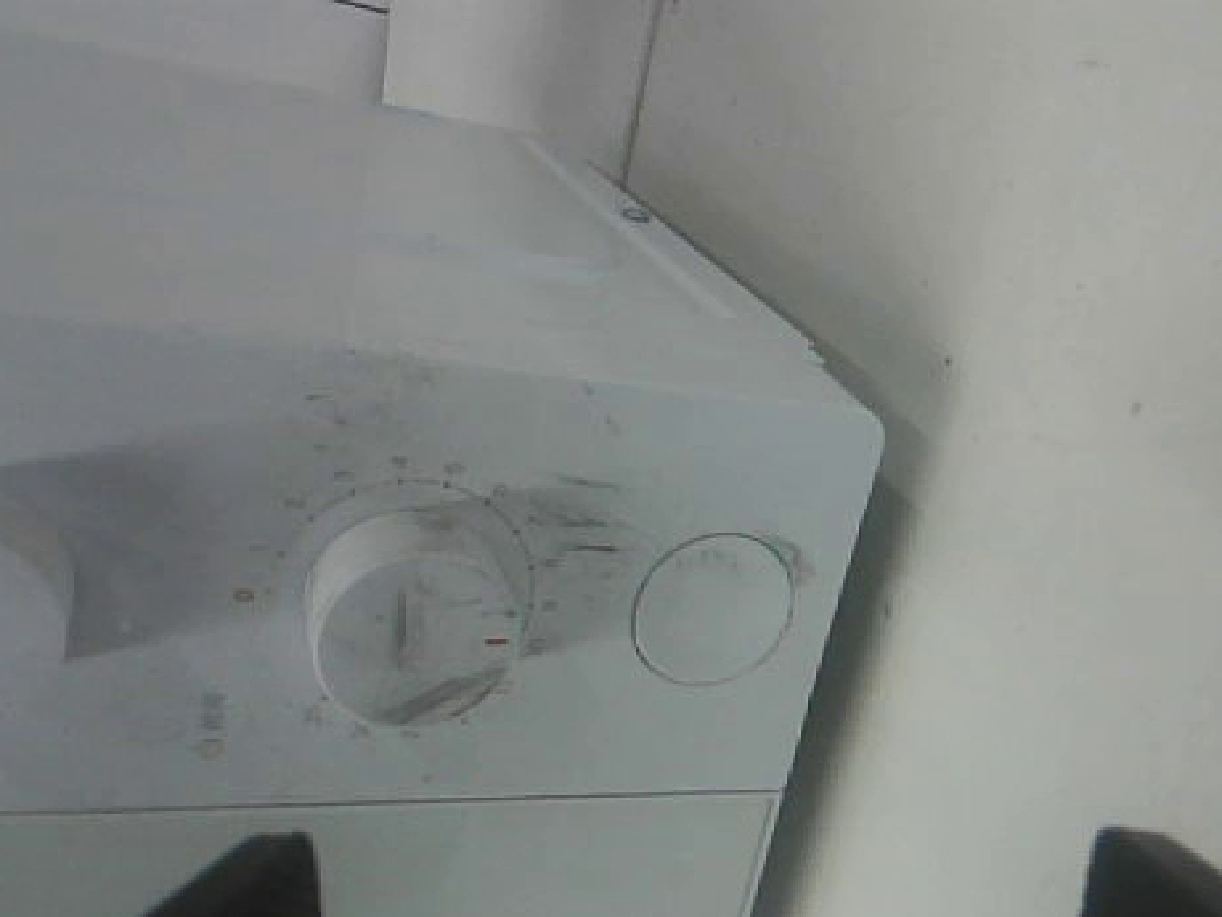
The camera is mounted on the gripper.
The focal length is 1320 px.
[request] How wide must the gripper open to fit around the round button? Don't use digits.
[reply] Three centimetres
